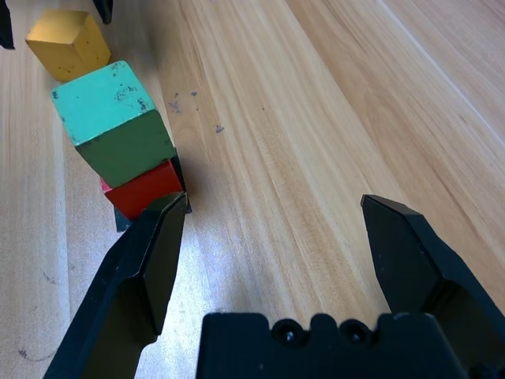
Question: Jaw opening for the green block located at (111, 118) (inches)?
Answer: 1.6

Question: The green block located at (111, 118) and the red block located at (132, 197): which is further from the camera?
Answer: red block

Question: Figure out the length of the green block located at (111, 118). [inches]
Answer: 2.2

